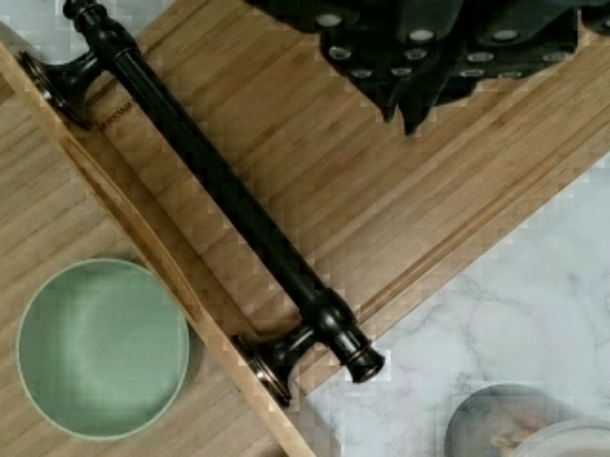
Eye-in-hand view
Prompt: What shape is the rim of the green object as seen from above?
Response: Its rim is round, like a circle.

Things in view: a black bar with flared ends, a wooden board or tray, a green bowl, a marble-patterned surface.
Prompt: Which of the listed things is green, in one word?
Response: Bowl

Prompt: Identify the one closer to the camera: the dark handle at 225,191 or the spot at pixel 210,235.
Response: the dark handle at 225,191

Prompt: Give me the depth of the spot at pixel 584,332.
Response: about 43 cm

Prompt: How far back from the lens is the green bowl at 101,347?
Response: about 41 cm

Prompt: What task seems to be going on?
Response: Possibly reaching toward tabletop items

